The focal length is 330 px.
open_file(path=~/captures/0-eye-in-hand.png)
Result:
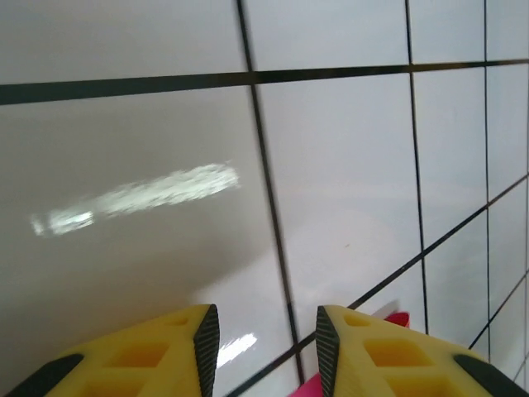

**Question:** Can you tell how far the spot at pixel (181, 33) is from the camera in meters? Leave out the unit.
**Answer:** 0.089

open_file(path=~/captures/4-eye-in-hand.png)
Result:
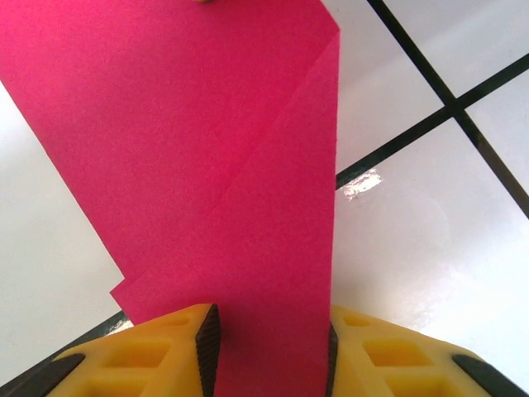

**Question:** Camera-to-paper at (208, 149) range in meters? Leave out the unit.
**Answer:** 0.104

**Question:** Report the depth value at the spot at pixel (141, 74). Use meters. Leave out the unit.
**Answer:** 0.107

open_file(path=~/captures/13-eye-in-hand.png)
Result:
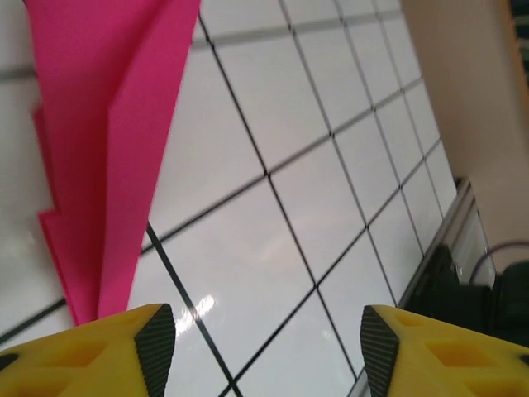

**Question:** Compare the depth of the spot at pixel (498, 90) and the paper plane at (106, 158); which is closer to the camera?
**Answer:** paper plane at (106, 158)

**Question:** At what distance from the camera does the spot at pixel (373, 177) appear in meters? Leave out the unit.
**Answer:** 0.356

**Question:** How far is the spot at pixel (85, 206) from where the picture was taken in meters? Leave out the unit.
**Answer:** 0.153

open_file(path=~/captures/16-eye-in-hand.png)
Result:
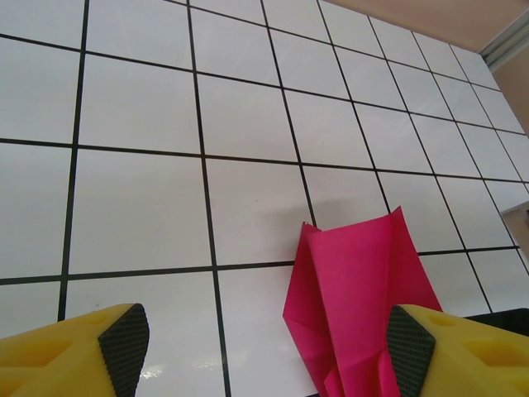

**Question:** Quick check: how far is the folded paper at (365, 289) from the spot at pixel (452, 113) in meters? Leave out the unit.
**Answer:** 0.401

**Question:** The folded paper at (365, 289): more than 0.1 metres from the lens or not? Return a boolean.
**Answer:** True

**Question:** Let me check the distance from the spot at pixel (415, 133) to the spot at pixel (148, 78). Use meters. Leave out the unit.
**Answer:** 0.342

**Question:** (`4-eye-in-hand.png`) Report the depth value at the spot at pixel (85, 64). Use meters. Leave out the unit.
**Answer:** 0.109

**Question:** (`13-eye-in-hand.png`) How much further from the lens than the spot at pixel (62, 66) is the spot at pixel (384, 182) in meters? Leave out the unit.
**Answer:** 0.225

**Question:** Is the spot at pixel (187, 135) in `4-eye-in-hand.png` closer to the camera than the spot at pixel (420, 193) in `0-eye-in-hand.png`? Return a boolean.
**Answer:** True

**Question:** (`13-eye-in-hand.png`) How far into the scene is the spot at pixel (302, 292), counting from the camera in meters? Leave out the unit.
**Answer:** 0.255

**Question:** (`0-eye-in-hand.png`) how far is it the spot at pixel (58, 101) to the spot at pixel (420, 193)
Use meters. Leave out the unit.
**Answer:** 0.168

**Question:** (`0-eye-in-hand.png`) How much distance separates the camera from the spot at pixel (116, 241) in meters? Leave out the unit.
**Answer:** 0.083

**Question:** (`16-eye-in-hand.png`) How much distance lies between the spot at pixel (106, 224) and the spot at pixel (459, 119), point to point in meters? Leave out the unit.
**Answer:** 0.520

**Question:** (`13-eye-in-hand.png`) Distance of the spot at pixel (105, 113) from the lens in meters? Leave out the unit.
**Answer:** 0.158

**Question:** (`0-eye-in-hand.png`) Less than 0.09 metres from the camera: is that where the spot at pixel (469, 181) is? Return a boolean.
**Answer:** False

